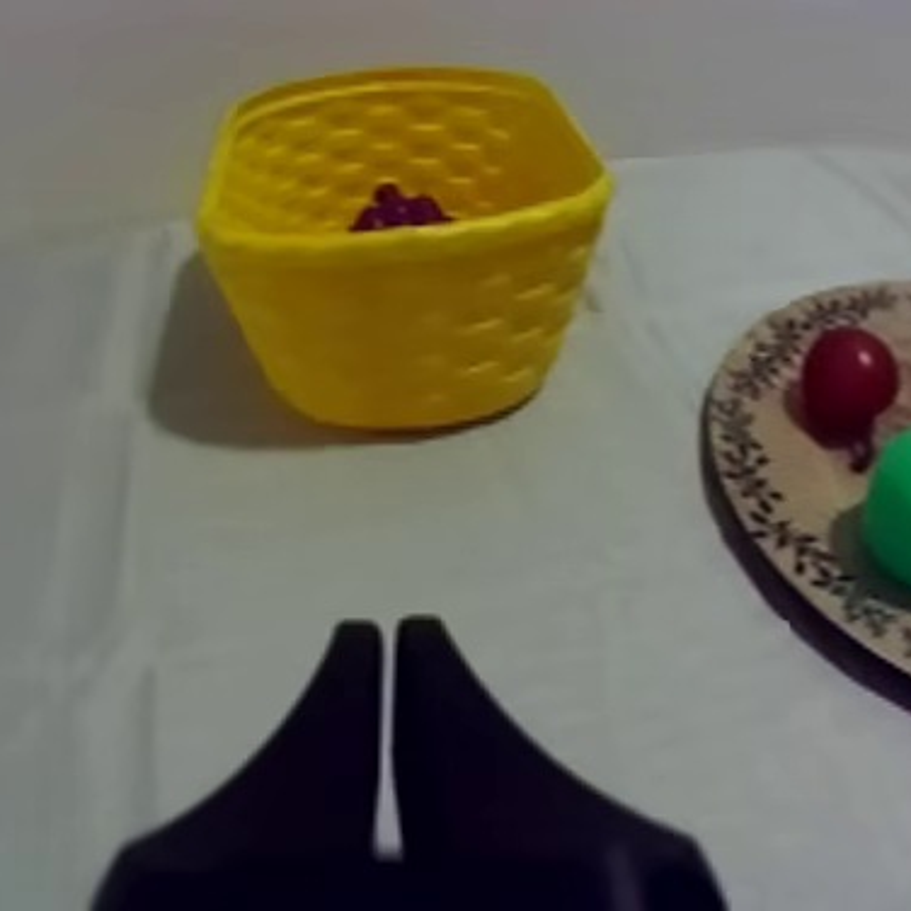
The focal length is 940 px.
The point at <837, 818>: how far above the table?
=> approximately 0.0 in
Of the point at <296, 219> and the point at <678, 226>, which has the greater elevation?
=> the point at <296, 219>
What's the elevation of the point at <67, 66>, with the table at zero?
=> approximately 5.1 in
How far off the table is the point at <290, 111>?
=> approximately 3.9 in
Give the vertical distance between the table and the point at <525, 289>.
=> approximately 3.0 in
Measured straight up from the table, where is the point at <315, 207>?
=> approximately 1.3 in
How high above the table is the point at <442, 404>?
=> approximately 0.7 in
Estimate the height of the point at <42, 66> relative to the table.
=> approximately 5.3 in
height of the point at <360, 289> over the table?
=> approximately 3.5 in
